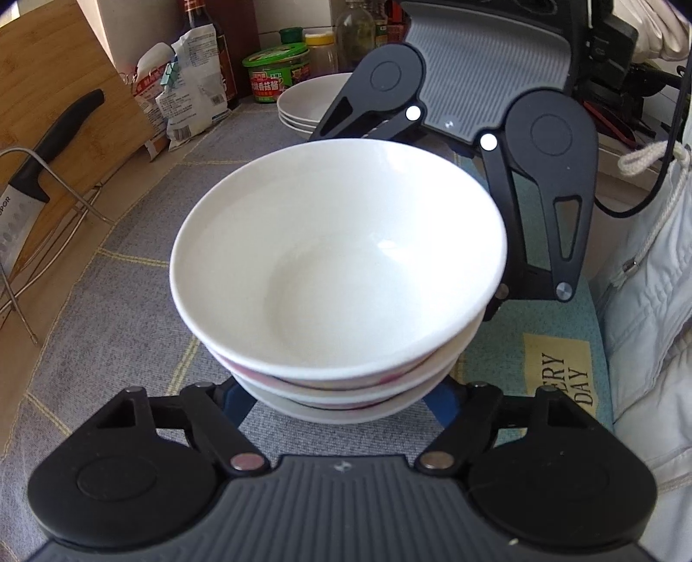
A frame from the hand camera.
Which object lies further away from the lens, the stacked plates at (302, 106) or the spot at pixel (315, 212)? The stacked plates at (302, 106).
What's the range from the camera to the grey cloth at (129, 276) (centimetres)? 21.2 cm.
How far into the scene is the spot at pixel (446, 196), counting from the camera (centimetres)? 11.5 cm.
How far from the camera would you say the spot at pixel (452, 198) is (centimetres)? 11.3 cm.
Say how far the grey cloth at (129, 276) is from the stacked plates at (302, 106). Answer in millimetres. 262 mm.
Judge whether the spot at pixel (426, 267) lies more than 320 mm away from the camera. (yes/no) No.
